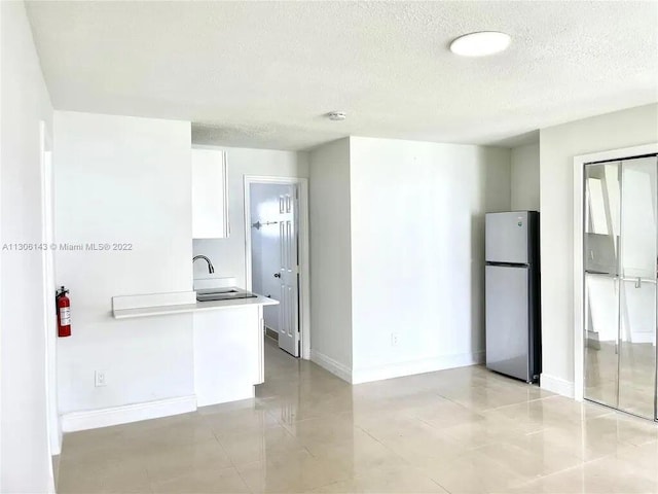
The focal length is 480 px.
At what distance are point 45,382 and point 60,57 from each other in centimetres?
162

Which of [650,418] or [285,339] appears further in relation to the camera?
[285,339]

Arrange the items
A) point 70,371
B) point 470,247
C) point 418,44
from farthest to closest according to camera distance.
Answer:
point 470,247
point 70,371
point 418,44

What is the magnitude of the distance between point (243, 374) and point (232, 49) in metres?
2.80

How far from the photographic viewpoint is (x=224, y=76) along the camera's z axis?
2.74 meters

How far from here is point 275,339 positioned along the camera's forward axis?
21.2ft

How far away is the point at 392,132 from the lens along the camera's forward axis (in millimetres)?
4406

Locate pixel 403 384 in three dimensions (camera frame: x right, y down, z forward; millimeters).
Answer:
(712, 1311, 4617)

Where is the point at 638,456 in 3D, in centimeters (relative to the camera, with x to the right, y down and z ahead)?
(197, 133, 307)

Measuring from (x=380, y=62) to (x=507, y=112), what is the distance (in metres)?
1.60

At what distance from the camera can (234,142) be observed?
480cm

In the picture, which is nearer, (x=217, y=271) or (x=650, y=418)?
(x=650, y=418)

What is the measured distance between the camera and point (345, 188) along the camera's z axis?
4664 mm

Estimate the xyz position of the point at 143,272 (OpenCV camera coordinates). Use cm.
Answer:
(-144, 20, 376)

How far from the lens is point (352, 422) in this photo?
3.69 m

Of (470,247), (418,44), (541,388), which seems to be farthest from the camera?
(470,247)

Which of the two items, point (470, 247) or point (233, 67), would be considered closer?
point (233, 67)

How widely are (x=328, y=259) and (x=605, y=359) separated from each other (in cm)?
263

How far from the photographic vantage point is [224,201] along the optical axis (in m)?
4.24

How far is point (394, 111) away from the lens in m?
3.62

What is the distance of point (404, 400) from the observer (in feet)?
13.6

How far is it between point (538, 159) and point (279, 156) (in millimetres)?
2759

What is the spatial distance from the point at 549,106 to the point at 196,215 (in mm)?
2898
